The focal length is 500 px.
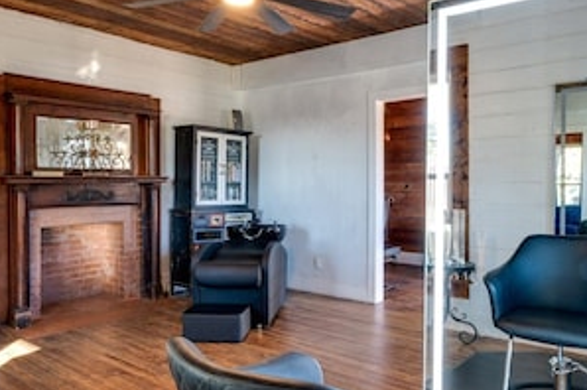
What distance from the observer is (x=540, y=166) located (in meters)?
3.82

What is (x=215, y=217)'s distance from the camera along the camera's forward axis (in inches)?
225

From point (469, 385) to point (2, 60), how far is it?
4.52 meters

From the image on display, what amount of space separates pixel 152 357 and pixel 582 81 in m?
3.64

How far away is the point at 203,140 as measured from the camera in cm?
566

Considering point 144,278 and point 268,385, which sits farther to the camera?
point 144,278

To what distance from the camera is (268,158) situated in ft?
20.4

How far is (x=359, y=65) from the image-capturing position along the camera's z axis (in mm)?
5324

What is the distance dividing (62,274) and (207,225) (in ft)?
5.09

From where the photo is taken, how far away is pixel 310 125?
5.79 m

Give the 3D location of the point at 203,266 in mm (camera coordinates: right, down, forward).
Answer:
(-766, 621, 4376)

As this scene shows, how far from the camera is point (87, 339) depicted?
4017 millimetres

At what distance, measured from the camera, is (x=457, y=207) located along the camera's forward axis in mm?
4000

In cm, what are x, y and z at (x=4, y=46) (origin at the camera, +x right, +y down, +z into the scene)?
(-251, -130, 447)

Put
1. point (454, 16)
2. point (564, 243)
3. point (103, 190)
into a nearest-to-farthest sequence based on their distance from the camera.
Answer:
1. point (454, 16)
2. point (564, 243)
3. point (103, 190)

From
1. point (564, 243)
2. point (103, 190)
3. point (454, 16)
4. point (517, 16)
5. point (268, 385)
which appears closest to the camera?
point (268, 385)

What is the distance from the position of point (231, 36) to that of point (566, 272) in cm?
392

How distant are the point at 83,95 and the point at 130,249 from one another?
1.64m

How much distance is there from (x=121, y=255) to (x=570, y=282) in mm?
4364

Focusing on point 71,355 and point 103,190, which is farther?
point 103,190

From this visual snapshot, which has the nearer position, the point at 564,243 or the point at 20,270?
the point at 564,243

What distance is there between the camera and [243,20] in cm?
466

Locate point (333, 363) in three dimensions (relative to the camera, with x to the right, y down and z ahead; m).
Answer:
(0.29, 1.18, 3.50)
